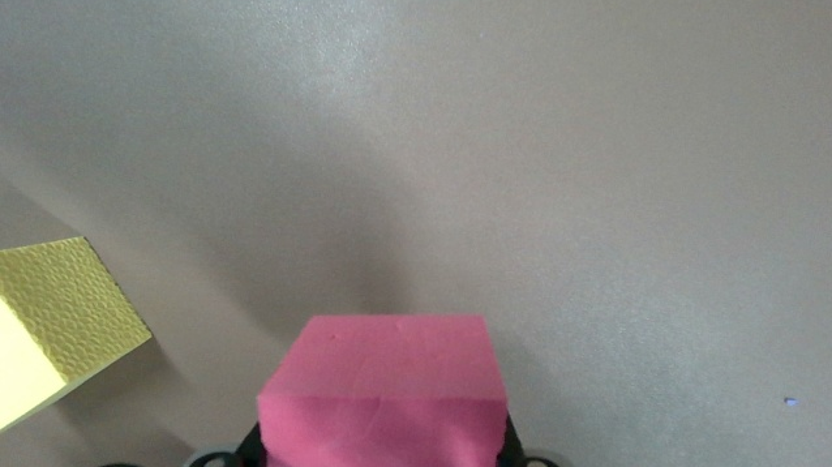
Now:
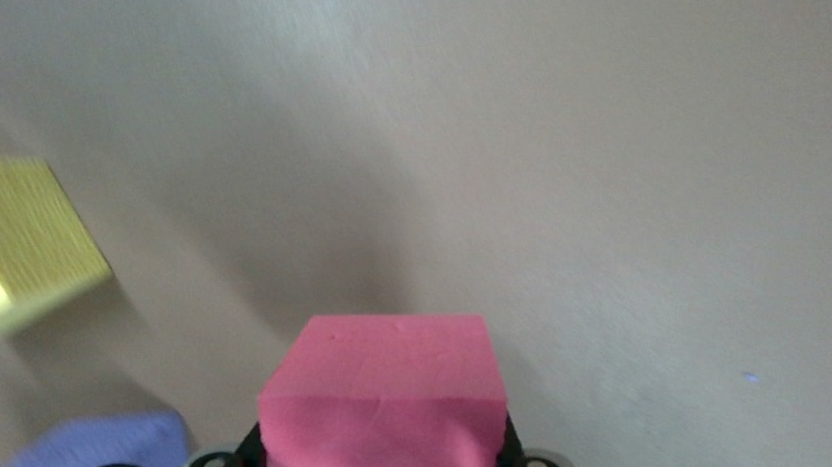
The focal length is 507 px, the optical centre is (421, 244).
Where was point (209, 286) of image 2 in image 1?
[249, 347]
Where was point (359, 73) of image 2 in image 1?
[382, 132]
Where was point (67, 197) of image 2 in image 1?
[107, 270]
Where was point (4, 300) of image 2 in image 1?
[61, 386]
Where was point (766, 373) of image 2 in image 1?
[807, 397]
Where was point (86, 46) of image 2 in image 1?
[117, 125]
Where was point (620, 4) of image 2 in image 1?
[636, 45]
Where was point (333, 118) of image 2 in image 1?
[359, 176]
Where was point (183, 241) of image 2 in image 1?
[221, 306]
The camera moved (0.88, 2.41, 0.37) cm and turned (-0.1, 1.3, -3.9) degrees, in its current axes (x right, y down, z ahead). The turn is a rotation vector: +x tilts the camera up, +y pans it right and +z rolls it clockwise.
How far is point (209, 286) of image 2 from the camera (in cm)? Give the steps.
Same point in image 1: (249, 347)
Lens distortion: small
Corrected for the turn = (249, 347) rotated by (0.1, -1.3, 3.9) degrees = (229, 334)
Disparity in y = 334 - 286 = 48 px
Pixels from centre = 334 - 244 = 90 px
Depth = (focal length * move down - pixels from centre * move ahead) / disparity = (507 * 2.41 - 90 * 0.37) / 48 = (1221.87 - 33.3) / 48 = 1188.57 / 48 = 24.8 cm
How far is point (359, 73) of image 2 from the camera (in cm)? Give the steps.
Same point in image 1: (382, 132)
Lens distortion: small
Corrected for the turn = (382, 132) rotated by (0.1, -1.3, 3.9) degrees = (378, 128)
Disparity in y = 128 - 73 = 55 px
Pixels from centre = 128 - 244 = -116 px
Depth = (focal length * move down - pixels from centre * move ahead) / disparity = (507 * 2.41 - (-116) * 0.37) / 55 = (1221.87 - (-42.92)) / 55 = 1264.79 / 55 = 23.0 cm
